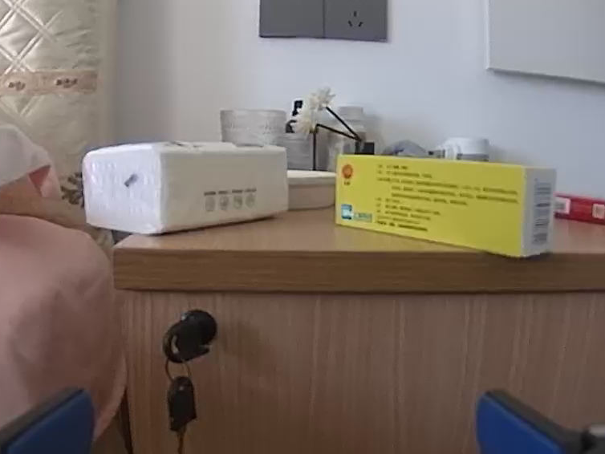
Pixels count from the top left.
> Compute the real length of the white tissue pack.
16.0 cm
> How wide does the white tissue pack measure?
5.8 cm
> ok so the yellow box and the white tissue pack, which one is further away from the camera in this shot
the white tissue pack
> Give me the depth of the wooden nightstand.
36.8 cm
